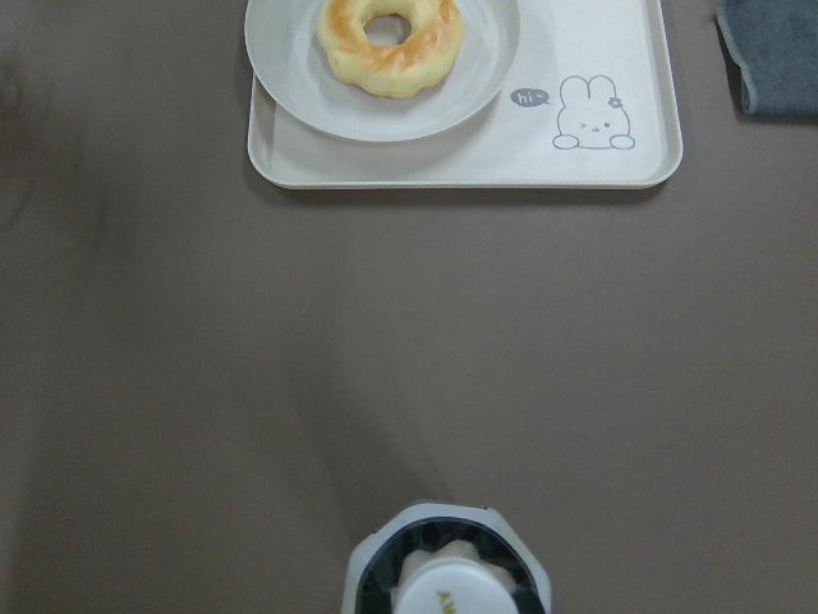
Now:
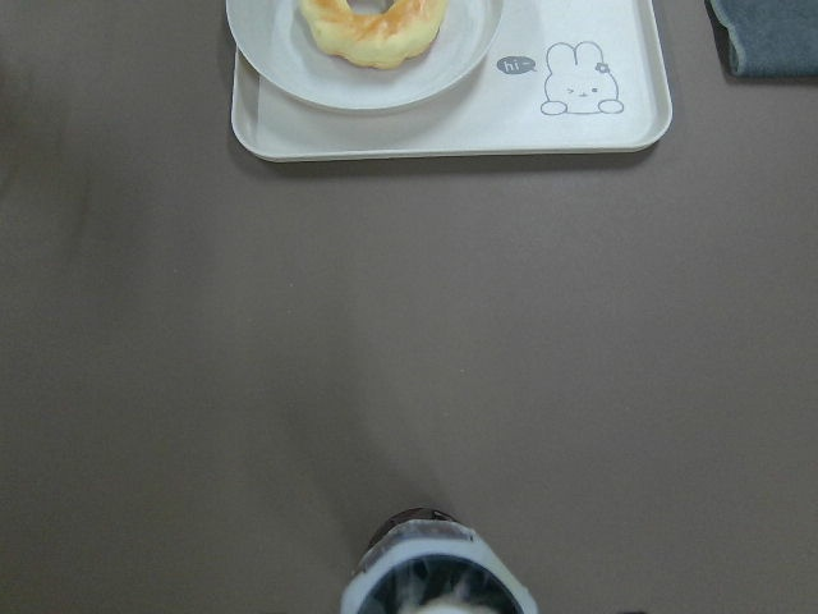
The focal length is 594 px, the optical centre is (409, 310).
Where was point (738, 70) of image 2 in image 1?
[749, 110]
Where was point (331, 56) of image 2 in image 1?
[348, 85]
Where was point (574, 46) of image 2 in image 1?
[588, 80]
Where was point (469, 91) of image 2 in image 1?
[483, 123]
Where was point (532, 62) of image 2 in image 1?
[545, 94]
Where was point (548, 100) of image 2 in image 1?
[561, 134]
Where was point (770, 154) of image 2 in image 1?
[778, 194]
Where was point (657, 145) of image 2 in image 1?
[667, 182]
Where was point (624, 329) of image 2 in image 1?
[629, 366]
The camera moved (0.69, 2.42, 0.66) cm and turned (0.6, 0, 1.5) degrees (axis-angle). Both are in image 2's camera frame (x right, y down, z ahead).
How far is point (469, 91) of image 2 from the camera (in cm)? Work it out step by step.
Match in image 1: (483, 123)
Lens distortion: small
Corrected for the turn = (483, 123) rotated by (-0.6, 0, -1.5) degrees = (478, 128)
Parallax in y = 128 − 91 = 37 px
Pixels from centre = 128 − 310 = -182 px
Depth = (focal length × move down − pixels from centre × move ahead) ÷ parallax = (594 × 2.42 − (-182) × 0.66) ÷ 37 = (1437.48 − (-120.12)) ÷ 37 = 1557.6 ÷ 37 = 42.1 cm
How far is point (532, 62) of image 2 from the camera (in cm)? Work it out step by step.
Match in image 1: (545, 94)
Lens distortion: small
Corrected for the turn = (545, 94) rotated by (-0.6, 0, -1.5) degrees = (539, 98)
Parallax in y = 98 − 62 = 36 px
Pixels from centre = 98 − 310 = -212 px
Depth = (focal length × move down − pixels from centre × move ahead) ÷ parallax = (594 × 2.42 − (-212) × 0.66) ÷ 36 = (1437.48 − (-139.92)) ÷ 36 = 1577.4 ÷ 36 = 43.8 cm
